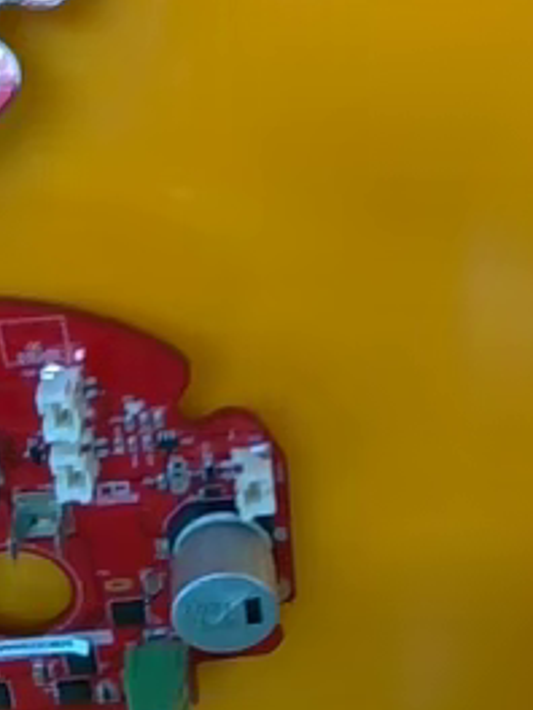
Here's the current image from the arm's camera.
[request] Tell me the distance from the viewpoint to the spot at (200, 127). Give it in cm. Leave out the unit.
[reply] 15.6
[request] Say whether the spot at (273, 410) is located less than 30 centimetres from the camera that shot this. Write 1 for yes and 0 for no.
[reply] 1
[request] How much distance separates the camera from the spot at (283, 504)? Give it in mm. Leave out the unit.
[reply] 170
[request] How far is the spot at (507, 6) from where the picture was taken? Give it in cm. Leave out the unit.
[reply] 15.3
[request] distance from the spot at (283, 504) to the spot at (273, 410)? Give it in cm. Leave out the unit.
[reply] 1.5
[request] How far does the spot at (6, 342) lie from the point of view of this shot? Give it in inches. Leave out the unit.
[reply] 6.0
